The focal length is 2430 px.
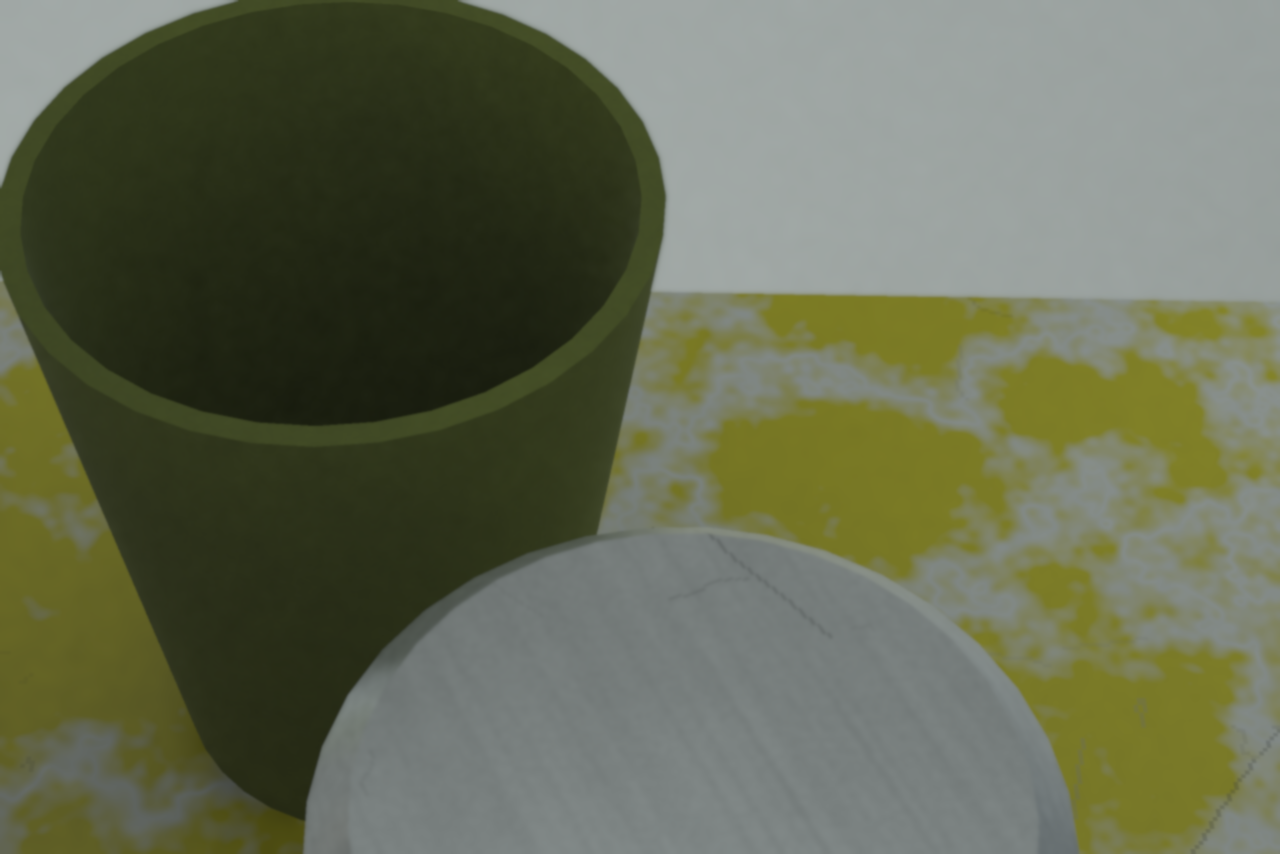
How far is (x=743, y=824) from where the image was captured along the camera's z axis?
8.00 inches

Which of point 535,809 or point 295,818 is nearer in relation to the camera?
point 535,809

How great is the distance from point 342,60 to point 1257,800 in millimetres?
167

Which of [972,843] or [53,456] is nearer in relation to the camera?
[972,843]

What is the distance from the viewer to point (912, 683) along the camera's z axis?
213 millimetres

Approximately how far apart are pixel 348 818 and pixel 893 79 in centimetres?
123.3

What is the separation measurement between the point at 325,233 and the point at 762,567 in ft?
0.445

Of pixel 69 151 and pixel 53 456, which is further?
pixel 53 456

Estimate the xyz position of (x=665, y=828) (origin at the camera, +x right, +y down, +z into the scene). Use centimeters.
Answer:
(0.2, 3.3, 20.3)

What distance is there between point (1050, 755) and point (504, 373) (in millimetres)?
150

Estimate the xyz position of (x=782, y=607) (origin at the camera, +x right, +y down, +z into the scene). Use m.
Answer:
(0.013, 0.016, 0.218)

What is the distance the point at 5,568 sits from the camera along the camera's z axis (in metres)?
0.373

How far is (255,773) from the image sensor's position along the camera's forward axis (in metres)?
0.338

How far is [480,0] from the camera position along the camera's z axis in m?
1.438

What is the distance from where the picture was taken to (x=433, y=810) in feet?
0.667

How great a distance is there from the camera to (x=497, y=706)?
0.690 ft

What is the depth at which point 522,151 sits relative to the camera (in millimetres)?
322
